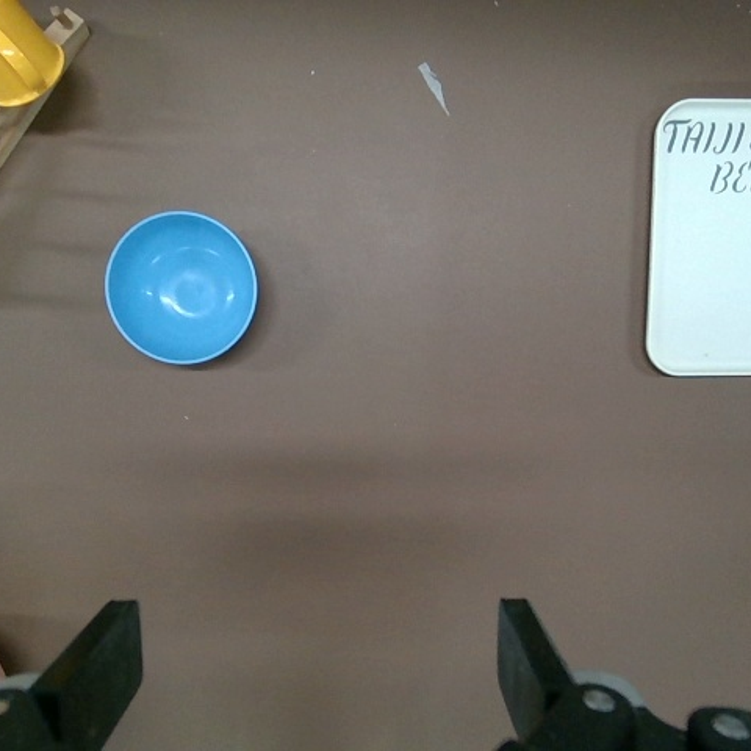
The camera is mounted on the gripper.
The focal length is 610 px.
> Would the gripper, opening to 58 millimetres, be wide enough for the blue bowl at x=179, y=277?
No
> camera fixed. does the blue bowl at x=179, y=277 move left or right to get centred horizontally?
right
